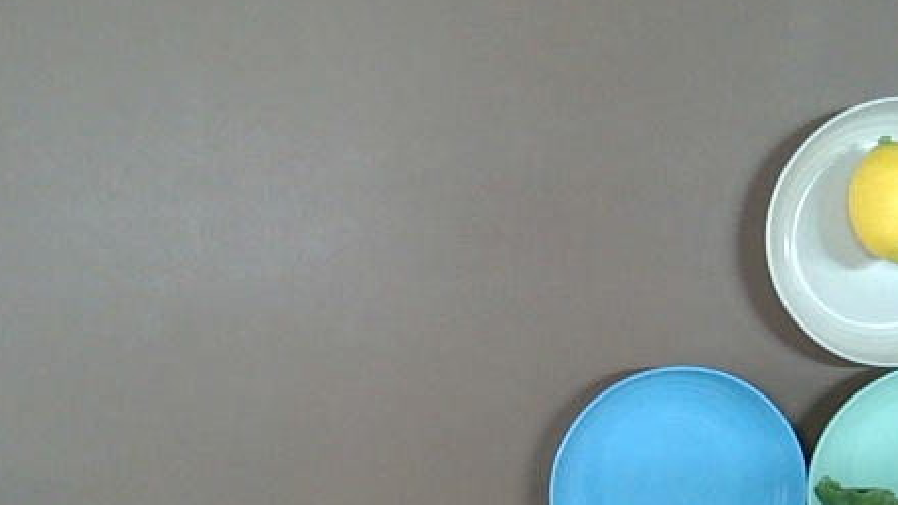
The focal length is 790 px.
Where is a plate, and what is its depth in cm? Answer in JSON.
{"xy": [678, 489], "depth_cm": 62.0}
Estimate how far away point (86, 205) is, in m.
0.604
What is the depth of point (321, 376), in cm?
61.9
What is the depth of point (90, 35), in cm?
58.9
